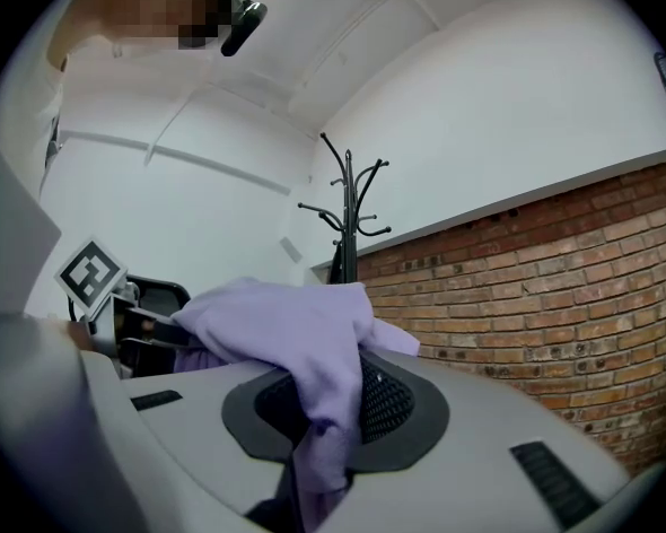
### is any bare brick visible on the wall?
Yes, on the right side.

### Looking at this photo, what's the depth of the spot at 395,157, in metres?
0.784

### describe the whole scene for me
A light purple piece of fabric is draped over a dark mesh-like part in the foreground, with pale surfaces around it. Behind it are a black coat stand, a white wall and a brick section on the right. A black-and-white square marker sits at the left, and part of a person shows at the top left with the face pixelated.

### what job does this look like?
Probably handling or folding the purple fabric.

### What's the z-distance of the spot at 295,157 from the camera, in metres?
1.541

### Next: depth of the spot at 201,252 minus depth of the rack seen at 349,208. I need it in metres.
0.443

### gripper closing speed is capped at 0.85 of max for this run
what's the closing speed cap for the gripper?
It's capped at 0.85 of max.

### What's the camera depth reading for the spot at 419,305, in metres?
0.728

